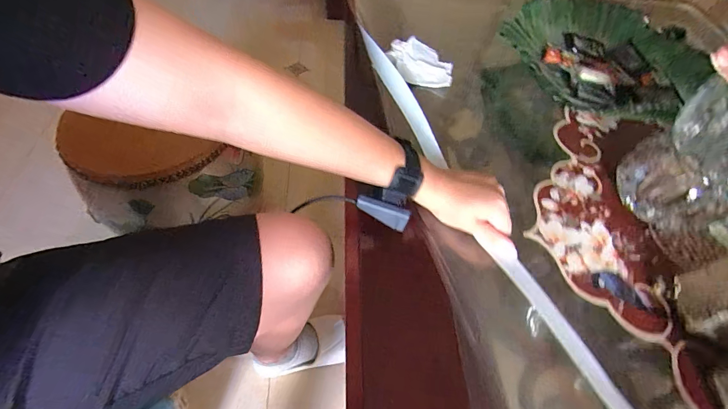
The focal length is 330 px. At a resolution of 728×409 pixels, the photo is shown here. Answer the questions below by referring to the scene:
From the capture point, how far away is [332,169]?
356 millimetres

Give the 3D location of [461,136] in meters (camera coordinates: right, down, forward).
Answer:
(0.174, -0.122, 0.599)

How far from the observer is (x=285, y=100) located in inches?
11.50

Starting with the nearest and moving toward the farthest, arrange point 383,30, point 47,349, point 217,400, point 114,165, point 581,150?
point 47,349, point 581,150, point 114,165, point 217,400, point 383,30

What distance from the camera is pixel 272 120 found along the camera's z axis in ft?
0.97

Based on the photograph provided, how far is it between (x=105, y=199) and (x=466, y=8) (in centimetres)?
83.5

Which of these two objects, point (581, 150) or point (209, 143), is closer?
point (581, 150)

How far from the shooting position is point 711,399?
34.5 centimetres

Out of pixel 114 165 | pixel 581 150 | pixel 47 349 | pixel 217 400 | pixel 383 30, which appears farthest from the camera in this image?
pixel 383 30

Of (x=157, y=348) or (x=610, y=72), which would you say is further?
(x=610, y=72)

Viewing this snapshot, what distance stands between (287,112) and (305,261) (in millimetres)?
166

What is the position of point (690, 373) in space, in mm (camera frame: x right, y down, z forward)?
(357, 185, 364)

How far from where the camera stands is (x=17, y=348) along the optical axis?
0.949 feet

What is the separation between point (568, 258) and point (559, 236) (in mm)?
33

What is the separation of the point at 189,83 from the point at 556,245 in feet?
1.46

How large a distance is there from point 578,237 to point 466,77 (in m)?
0.42

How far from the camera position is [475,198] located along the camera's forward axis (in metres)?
0.40

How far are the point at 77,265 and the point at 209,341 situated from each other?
0.15 m

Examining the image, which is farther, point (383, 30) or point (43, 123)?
point (383, 30)

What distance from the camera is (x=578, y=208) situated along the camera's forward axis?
471 mm

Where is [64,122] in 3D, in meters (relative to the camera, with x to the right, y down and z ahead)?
(-0.493, -0.134, 0.548)

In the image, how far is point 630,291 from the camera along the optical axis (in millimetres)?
400

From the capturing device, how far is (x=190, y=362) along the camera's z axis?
34.9cm
